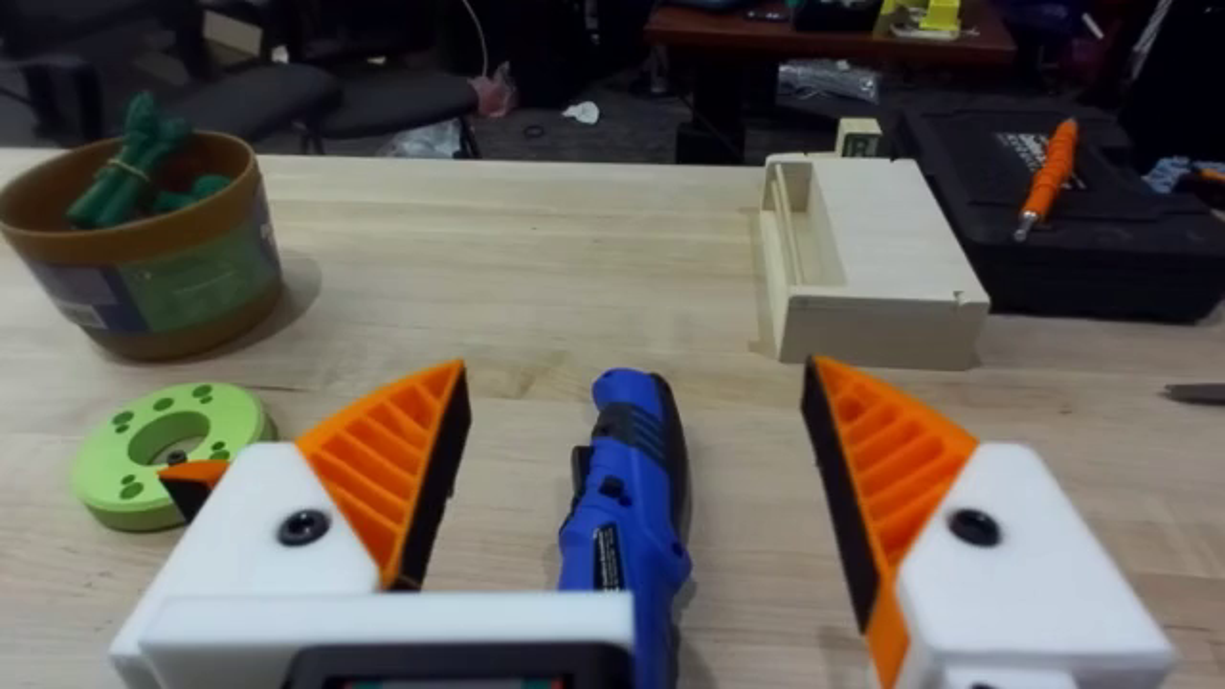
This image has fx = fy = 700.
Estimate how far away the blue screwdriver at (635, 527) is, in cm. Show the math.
Real size ≈ 5.6 cm
Edge pixels: (561, 525), (686, 530)
Apparent size = √((686 − 561)² + (530 − 525)²) = 125 px
Depth = focal length × real size ÷ apparent size = 700 × 5.6 ÷ 125 = 31.4 cm
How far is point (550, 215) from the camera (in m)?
0.574
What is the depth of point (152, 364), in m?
0.435
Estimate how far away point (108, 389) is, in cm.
41.7
